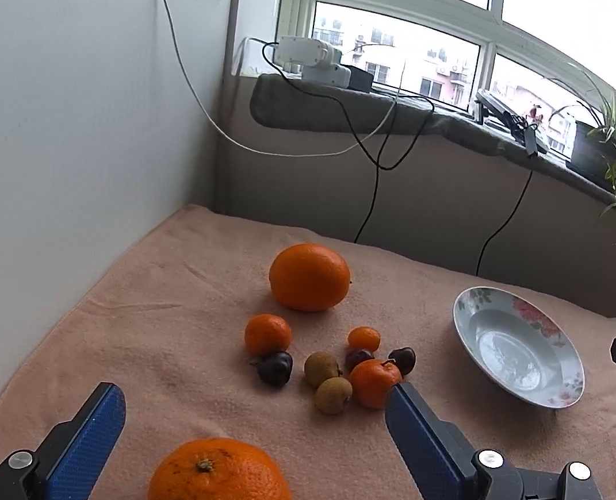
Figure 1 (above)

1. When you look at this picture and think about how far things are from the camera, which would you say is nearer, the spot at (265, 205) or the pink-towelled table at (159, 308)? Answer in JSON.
{"estimate": "pink-towelled table at (159, 308)"}
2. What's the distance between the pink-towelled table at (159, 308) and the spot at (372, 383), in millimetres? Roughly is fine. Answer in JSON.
{"estimate_mm": 196}
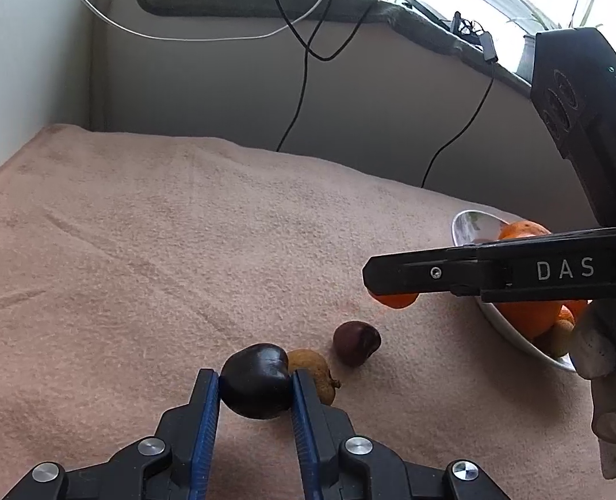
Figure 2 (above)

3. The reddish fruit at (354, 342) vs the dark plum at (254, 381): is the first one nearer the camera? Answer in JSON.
{"estimate": false}
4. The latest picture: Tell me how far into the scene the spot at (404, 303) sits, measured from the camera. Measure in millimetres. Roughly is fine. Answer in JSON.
{"estimate_mm": 176}
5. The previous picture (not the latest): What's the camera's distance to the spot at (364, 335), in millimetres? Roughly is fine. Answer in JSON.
{"estimate_mm": 300}
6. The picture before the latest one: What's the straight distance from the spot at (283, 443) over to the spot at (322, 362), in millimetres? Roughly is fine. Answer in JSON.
{"estimate_mm": 69}
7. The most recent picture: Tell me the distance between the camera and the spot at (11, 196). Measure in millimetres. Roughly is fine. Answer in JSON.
{"estimate_mm": 180}
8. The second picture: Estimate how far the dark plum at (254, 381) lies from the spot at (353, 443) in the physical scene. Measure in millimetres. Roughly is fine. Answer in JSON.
{"estimate_mm": 43}
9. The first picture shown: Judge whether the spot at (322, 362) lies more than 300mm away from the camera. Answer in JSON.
{"estimate": false}
